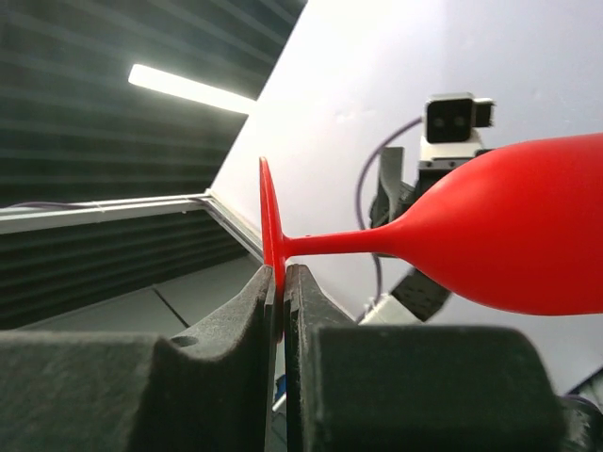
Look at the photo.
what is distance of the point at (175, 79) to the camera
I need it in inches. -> 88.3 inches
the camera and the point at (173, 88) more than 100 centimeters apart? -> yes
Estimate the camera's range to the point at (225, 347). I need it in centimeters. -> 6.6 centimeters
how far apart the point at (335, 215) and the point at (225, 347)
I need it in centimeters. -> 82.9 centimeters
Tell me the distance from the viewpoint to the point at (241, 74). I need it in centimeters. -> 275.0 centimeters
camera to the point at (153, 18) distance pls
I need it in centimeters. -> 196.5 centimeters
